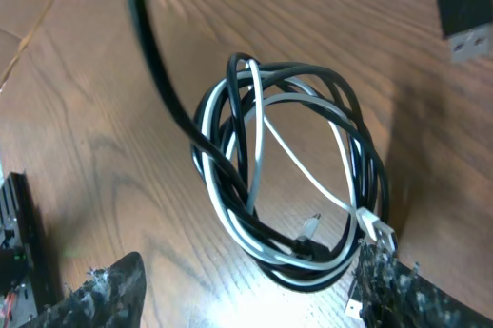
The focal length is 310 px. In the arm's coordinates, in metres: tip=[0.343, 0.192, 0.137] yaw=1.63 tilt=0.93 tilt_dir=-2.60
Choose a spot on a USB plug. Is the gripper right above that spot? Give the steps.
USB plug: pixel (466, 27)
Spot straight below the gripper: (317, 284)
Error right in the image ≈ 0.098 m
Error up in the image ≈ 0.168 m
Image right, in the arm's axes = (cos(yaw), sin(yaw)) = (cos(1.63), sin(1.63)) = (-0.059, 0.998)
Image up, in the arm's axes = (-sin(yaw), cos(yaw)) = (-0.998, -0.059)
Move = error right × image right + error up × image up = 0.098 × (-0.059, 0.998) + 0.168 × (-0.998, -0.059) = (-0.173, 0.088) m
New position = tip + move = (0.343, 0.192) + (-0.173, 0.088) = (0.170, 0.280) m
Length of the move = √((-0.173)² + 0.088²) = 0.194 m
Lined up (within 0.02 m)? 0.194 ≥ 0.02, so no
